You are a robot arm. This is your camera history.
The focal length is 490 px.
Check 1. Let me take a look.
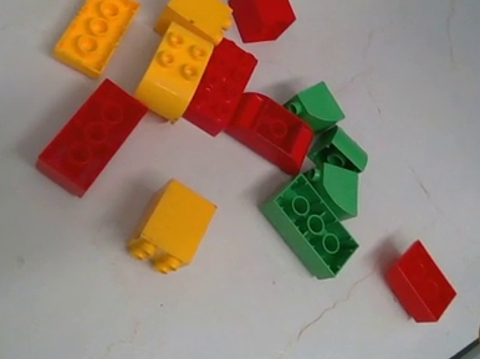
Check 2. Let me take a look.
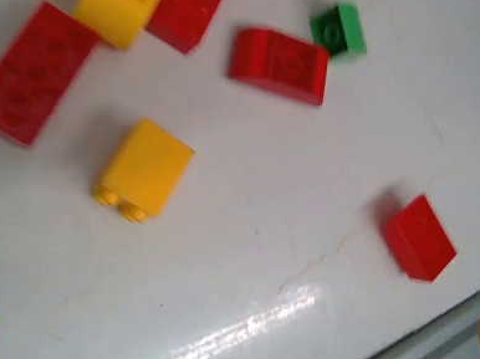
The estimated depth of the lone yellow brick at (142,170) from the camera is 23.0 cm.
